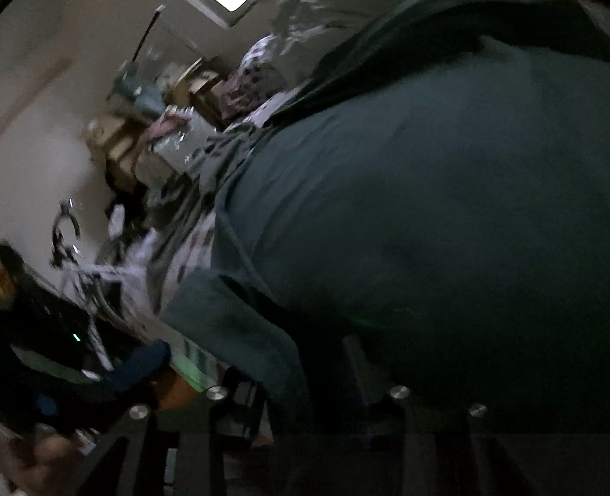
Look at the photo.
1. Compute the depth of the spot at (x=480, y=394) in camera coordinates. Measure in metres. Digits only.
0.069
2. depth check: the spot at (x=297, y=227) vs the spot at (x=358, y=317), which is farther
spot at (x=297, y=227)
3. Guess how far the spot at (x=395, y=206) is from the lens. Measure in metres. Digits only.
0.135
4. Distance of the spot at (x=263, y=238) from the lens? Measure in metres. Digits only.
0.211
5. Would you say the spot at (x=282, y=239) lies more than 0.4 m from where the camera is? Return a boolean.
false
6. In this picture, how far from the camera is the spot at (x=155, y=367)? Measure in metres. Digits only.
0.135
